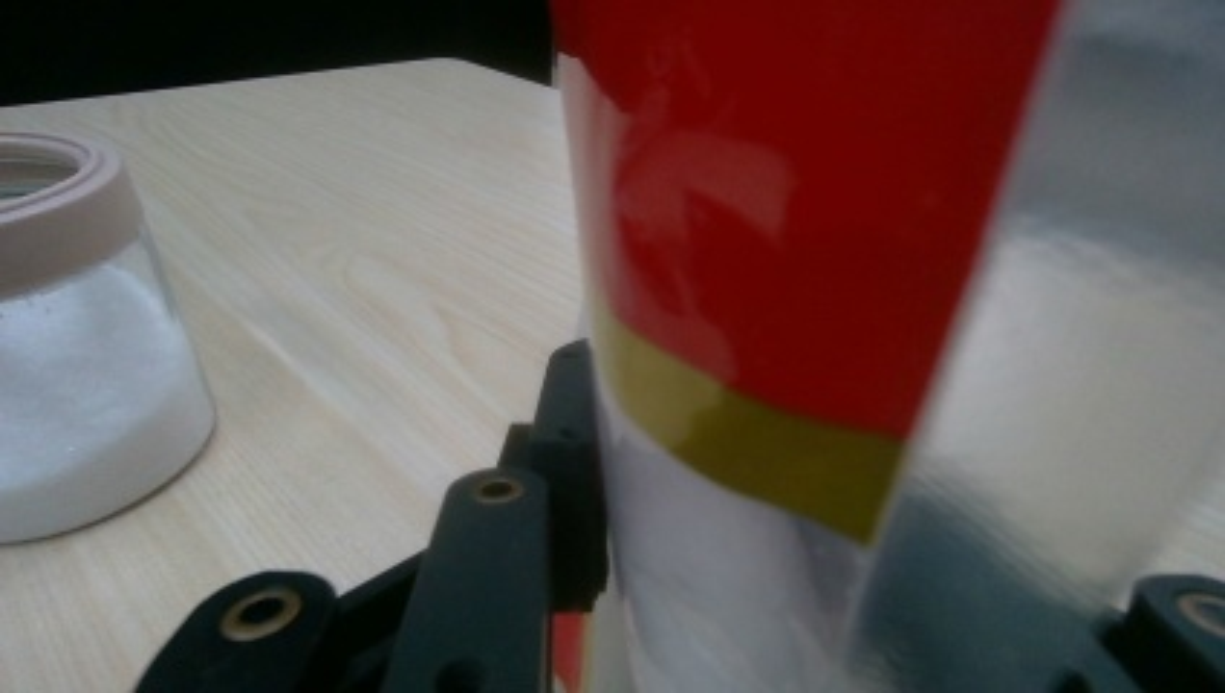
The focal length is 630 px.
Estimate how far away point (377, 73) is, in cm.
61.1
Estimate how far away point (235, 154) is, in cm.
42.6
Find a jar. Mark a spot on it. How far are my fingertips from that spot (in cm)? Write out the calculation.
Where the fingertips would meet: at (660, 383), depth: about 11.2 cm
Jar: at (70, 391), depth: about 16.2 cm
Ahead = object depth - fingertip depth = 16.2 - 11.2 = 5.0 cm
Right of the fingertips: about -15.0 cm
Down from the fingertips: about 0.5 cm
Distance = sqrt(ahead^2 + right^2 + down^2) = sqrt(5.0^2 + (-15.0)^2 + 0.5^2) = 15.8 cm
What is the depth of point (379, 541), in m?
0.185
